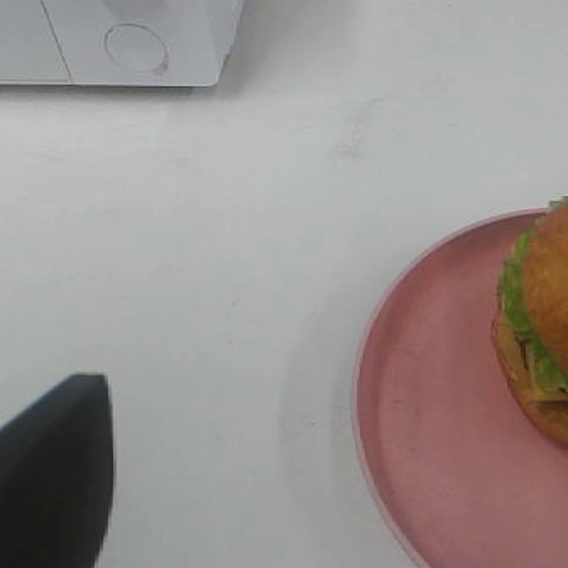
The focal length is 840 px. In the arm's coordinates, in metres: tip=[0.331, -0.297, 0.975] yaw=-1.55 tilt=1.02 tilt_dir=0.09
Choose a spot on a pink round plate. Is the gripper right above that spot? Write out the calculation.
Pink round plate: pixel (445, 431)
Spot straight below the gripper: below the picture
Gap right in the picture ≈ 0.024 m
Gap up in the picture ≈ 0.100 m
Picture right, in the arm's axes = (cos(yaw), sin(yaw)) = (cos(-1.55), sin(-1.55)) = (0.021, -1.000)
Picture up, in the arm's axes = (-sin(yaw), cos(yaw)) = (1.000, 0.021)
Move = gap right · picture right + gap up · picture up = 0.024 · (0.021, -1.000) + 0.100 · (1.000, 0.021) = (0.101, -0.022) m
Goal = tip + move = (0.331, -0.297) + (0.101, -0.022) = (0.432, -0.319) m
Distance to move = √(0.101² + (-0.022)²) = 0.103 m
Lined up (within 0.02 m)? 0.103 ≥ 0.02, so no
